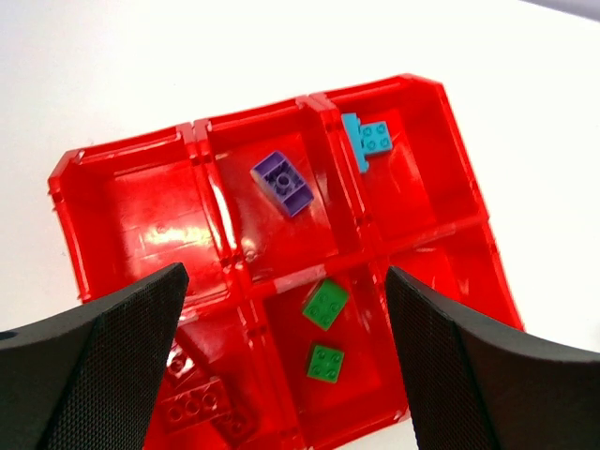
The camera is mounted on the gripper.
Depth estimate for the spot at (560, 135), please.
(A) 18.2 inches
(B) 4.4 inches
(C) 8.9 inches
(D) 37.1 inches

(A) 18.2 inches

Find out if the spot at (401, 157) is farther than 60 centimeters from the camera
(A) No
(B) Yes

(A) No

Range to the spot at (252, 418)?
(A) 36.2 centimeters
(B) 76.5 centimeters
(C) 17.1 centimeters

(A) 36.2 centimeters

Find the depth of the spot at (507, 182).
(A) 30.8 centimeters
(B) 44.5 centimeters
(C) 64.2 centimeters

(B) 44.5 centimeters

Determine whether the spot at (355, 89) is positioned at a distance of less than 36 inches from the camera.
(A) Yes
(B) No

(A) Yes

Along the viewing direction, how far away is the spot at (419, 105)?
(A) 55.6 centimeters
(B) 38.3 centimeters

(B) 38.3 centimeters

